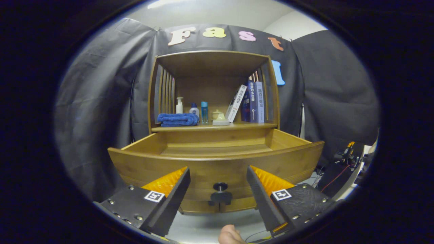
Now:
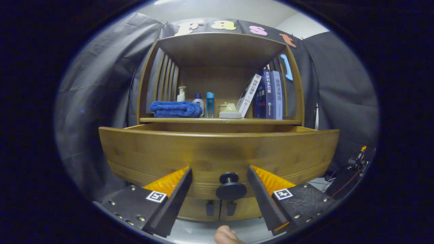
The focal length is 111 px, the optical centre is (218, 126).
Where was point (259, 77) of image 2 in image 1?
[245, 87]
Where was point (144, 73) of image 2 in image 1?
[150, 89]
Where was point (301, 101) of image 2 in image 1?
[278, 109]
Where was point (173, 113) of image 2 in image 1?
[177, 123]
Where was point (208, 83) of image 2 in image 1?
[201, 92]
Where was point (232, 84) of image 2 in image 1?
[222, 93]
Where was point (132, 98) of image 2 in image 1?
[133, 107]
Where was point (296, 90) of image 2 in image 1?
[273, 100]
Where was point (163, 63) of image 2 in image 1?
[163, 77]
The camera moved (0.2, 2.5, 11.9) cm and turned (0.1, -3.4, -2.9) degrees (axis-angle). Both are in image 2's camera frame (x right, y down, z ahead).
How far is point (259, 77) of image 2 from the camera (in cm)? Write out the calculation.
Same point in image 1: (245, 87)
Lens distortion: too large to triangulate
Depth by eye ≈ 45.9 cm
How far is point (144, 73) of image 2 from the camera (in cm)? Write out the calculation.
Same point in image 1: (150, 89)
Lens distortion: too large to triangulate
Depth by eye ≈ 26.8 cm
